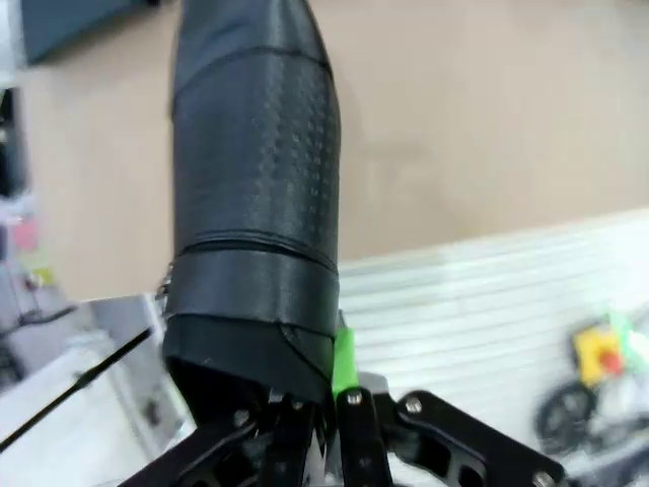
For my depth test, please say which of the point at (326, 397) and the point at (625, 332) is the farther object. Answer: The point at (625, 332).
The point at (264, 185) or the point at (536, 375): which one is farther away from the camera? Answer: The point at (536, 375).
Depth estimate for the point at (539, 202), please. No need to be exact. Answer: 37 cm.
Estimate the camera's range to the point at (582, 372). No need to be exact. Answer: 50 cm.
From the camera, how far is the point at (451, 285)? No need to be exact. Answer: 54 cm.
